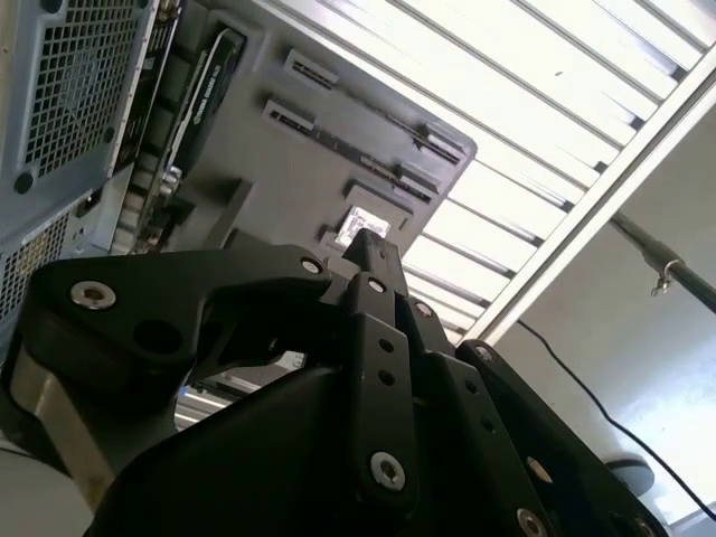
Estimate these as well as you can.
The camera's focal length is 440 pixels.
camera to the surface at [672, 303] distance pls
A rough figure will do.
about 1.20 m
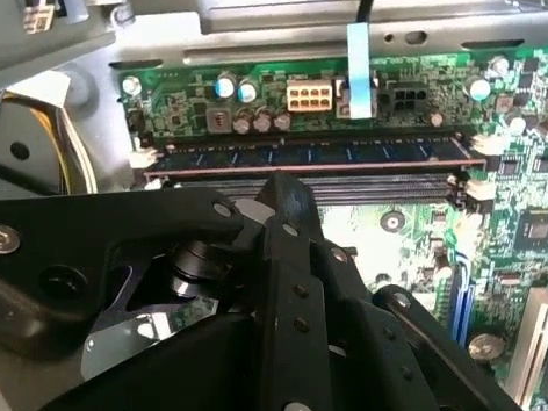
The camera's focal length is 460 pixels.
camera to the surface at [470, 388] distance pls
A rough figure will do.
about 0.09 m
